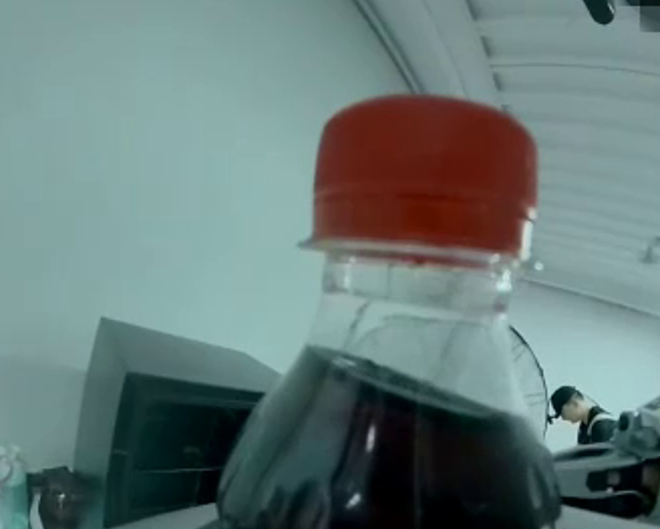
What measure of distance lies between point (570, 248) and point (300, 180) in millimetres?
3106

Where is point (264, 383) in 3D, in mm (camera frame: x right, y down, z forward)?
(-132, 226, 557)

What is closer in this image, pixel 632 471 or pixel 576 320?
pixel 632 471

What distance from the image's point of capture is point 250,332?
3.626ft

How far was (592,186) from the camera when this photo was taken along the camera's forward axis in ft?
6.357

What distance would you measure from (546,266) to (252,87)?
148.61 inches

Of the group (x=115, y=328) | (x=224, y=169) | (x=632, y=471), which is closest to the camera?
(x=632, y=471)

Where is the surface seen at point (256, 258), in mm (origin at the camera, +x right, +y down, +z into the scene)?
(-264, -26, 1107)

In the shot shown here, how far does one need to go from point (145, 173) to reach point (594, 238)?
3.436 metres

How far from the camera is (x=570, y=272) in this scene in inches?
122.06

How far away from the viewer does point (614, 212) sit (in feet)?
6.482

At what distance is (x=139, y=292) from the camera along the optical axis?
83.2 cm

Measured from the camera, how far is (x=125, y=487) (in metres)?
0.305

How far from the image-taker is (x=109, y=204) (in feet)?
2.493

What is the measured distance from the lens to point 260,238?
111.4 cm

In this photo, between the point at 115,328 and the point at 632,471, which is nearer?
the point at 632,471

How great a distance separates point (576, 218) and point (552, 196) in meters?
0.347
